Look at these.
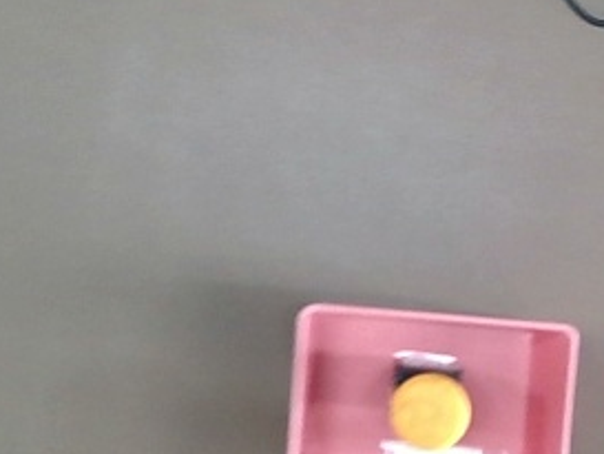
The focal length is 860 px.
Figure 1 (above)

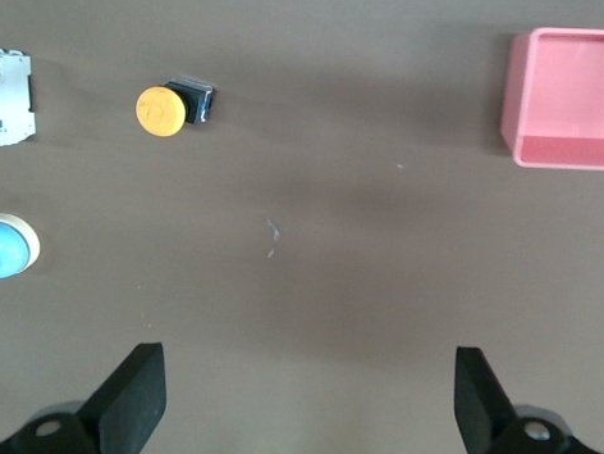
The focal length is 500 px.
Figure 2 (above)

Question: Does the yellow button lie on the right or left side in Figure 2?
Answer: left

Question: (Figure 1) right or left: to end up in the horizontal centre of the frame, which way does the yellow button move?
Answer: left

